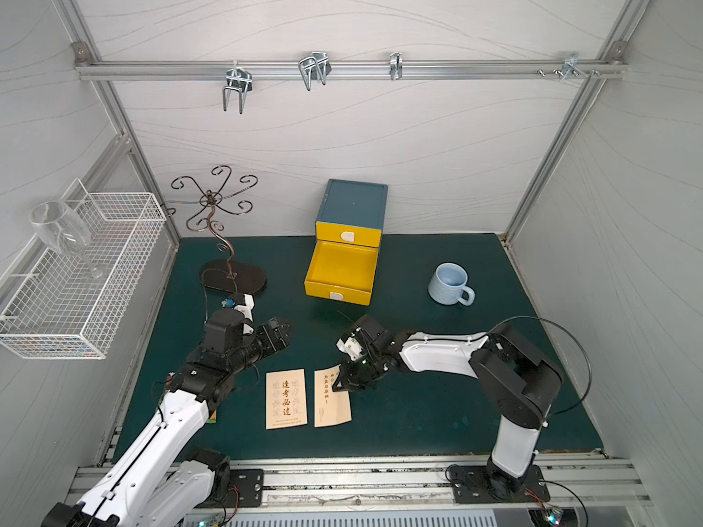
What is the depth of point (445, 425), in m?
0.837
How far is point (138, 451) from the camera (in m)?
0.460
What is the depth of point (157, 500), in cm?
53.2
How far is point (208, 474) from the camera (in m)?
0.624
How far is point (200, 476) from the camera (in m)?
0.606
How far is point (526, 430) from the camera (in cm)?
50.6
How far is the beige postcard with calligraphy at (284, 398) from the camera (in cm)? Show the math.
Edge pixels: (265, 400), (304, 397)
Real size ≈ 9.8 cm
Apparent size = √((304 - 265)² + (400 - 397)²) = 39 px
Focal length ≈ 350 px
Distance = focal length · real size / apparent size = 350 · 9.8 / 39 = 87.9 cm
